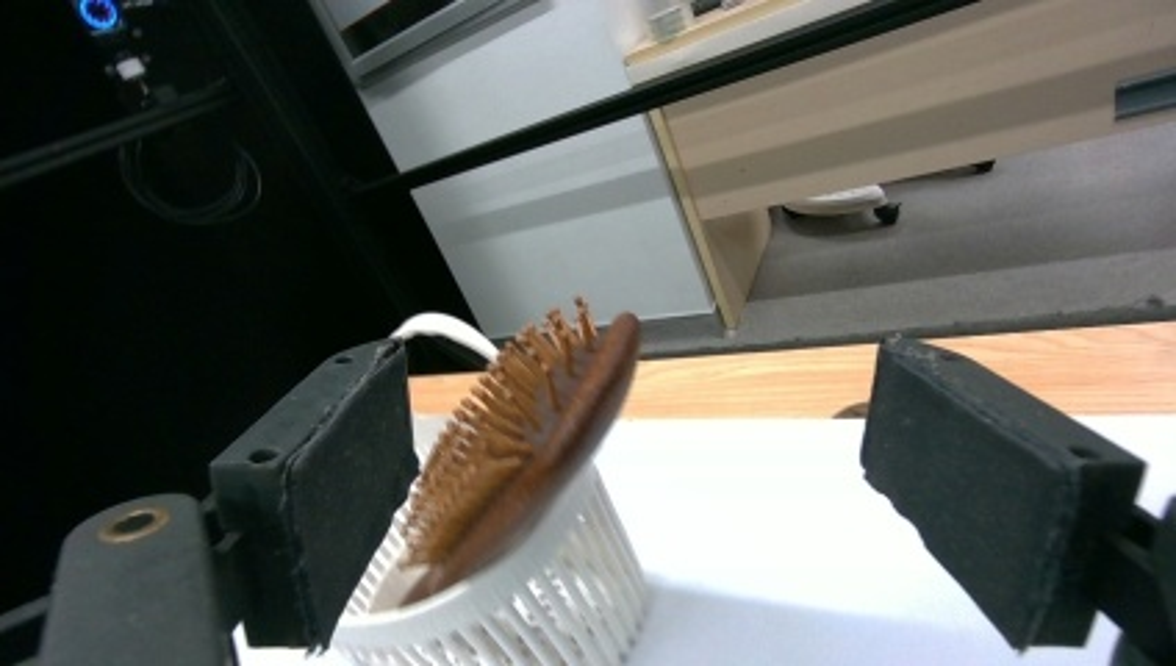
Give me the longest visible dimension of the brush near x=520, y=437. In m, please. -> about 0.104 metres
How much distance lies between the brush near x=520, y=437 and the basket near x=550, y=609, point to point in m? -> about 0.093 metres
What's the depth to the basket near x=550, y=609 in m? -> about 0.230 metres
